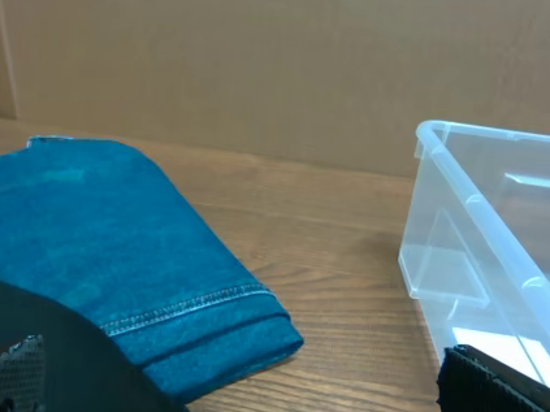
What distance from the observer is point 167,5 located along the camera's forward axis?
531 millimetres

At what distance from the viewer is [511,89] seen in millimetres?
563

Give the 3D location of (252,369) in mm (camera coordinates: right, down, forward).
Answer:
(-16, 112, 286)

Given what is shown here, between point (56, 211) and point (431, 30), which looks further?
point (431, 30)

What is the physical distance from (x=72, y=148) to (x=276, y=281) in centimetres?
24.0

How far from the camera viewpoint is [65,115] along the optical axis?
60.8 centimetres

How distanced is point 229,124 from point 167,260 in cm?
33.2

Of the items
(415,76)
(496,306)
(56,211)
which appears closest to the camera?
(496,306)

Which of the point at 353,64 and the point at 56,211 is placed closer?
the point at 56,211

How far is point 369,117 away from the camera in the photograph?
58.7 cm

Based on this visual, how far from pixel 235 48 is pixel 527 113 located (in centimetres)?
39.2

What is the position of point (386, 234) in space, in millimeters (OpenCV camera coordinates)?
(122, 32, 474)

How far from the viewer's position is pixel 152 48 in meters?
0.557

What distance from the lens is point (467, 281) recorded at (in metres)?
0.283

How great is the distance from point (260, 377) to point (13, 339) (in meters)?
0.157

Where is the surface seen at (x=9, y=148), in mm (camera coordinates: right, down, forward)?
(-353, -76, 536)

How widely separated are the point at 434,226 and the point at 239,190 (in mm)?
246

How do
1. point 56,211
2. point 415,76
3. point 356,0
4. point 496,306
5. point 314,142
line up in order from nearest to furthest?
1. point 496,306
2. point 56,211
3. point 356,0
4. point 415,76
5. point 314,142

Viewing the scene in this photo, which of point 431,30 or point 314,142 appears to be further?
point 314,142

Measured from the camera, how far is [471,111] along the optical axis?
577 millimetres

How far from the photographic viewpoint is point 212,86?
1.892 ft

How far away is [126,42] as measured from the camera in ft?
1.818

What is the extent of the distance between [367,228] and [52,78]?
0.481 m
